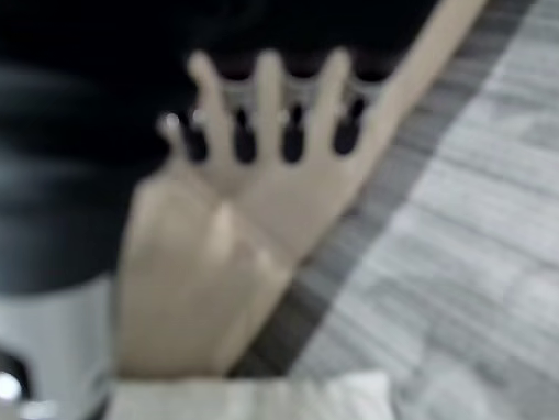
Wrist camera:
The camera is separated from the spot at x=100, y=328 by 9 cm.
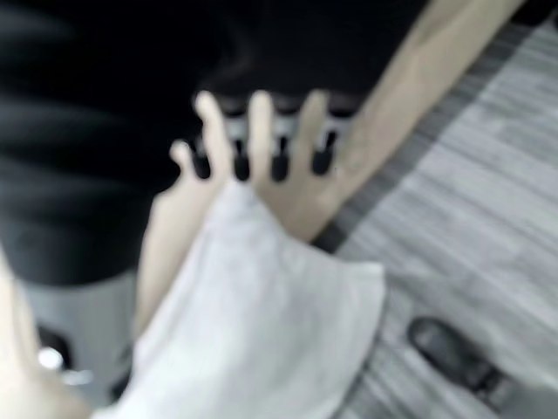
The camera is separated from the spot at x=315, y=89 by 9 cm.
